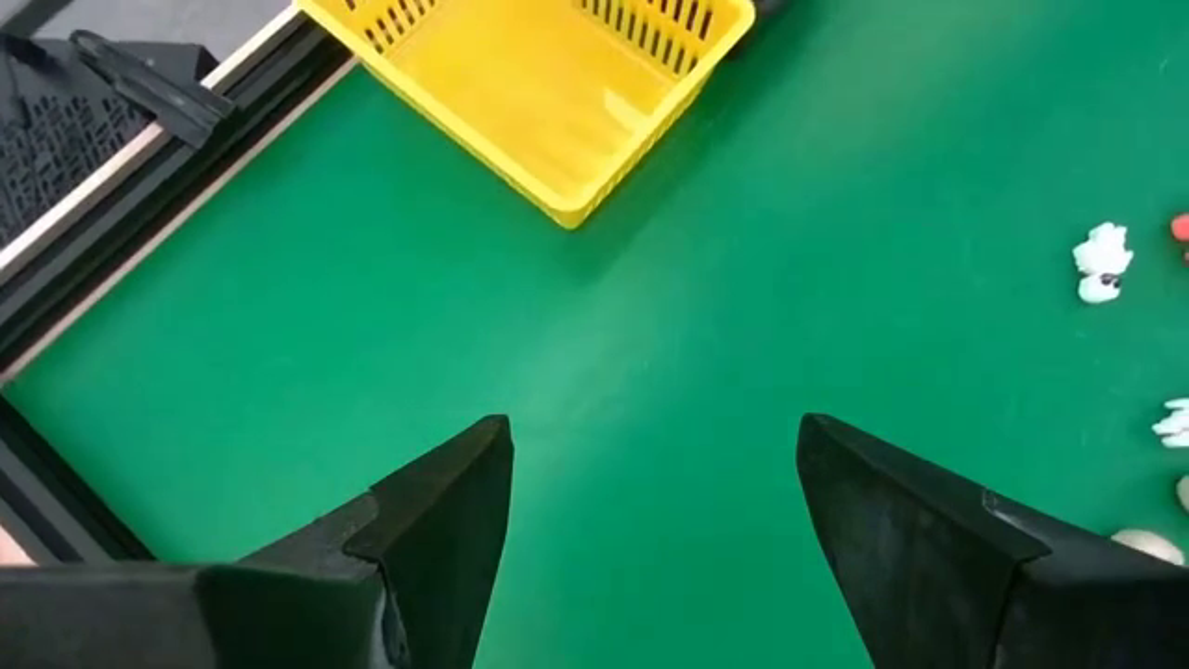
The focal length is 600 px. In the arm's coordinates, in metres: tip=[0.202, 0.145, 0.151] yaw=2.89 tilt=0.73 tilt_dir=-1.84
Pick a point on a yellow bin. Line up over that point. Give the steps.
Yellow bin: pixel (556, 93)
Where the gripper would land: (621, 516)
Gap right in the image ≈ -0.028 m
Gap up in the image ≈ 0.178 m
Image right, in the arm's axes = (cos(yaw), sin(yaw)) = (cos(2.89), sin(2.89)) = (-0.969, 0.249)
Image up, in the arm's axes = (-sin(yaw), cos(yaw)) = (-0.249, -0.969)
Move = gap right × image right + gap up × image up = -0.028 × (-0.969, 0.249) + 0.178 × (-0.249, -0.969) = (-0.017, -0.179) m
New position = tip + move = (0.202, 0.145) + (-0.017, -0.179) = (0.185, -0.034) m
Distance to move = √((-0.017)² + (-0.179)²) = 0.180 m
Lined up to begin with (within 0.02 m)? 0.180 ≥ 0.02, so no
